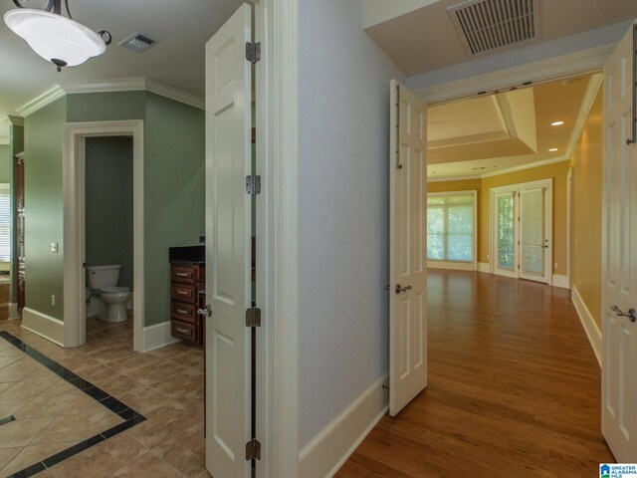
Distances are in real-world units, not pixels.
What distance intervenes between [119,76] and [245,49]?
269 centimetres

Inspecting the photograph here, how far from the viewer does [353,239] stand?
2057 mm

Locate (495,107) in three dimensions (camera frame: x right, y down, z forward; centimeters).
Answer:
(229, -171, 432)

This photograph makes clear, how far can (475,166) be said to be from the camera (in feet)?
27.7

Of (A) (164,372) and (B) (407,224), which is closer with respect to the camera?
(B) (407,224)

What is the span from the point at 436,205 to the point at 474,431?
372 inches

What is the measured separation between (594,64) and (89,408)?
163 inches

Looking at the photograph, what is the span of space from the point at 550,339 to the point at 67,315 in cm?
552

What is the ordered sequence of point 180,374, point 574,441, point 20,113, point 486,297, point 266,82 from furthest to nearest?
point 486,297 → point 20,113 → point 180,374 → point 574,441 → point 266,82

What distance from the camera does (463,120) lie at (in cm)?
495

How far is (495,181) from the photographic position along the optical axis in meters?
9.35

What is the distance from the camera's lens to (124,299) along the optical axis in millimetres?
4562

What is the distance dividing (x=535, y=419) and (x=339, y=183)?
2.12m

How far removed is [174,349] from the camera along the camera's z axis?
11.8ft

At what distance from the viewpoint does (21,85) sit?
11.9ft

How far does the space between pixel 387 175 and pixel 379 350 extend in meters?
1.28

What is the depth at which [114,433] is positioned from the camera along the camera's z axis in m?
2.12

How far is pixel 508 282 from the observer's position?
26.0 ft

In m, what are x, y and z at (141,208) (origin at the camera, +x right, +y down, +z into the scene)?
(-1.85, -0.32, 3.49)

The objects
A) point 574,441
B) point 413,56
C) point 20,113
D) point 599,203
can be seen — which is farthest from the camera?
point 20,113

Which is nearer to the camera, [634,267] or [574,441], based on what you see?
[634,267]

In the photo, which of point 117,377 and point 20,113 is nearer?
point 117,377

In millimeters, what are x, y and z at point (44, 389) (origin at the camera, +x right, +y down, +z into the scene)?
(-2228, 1225, 2707)
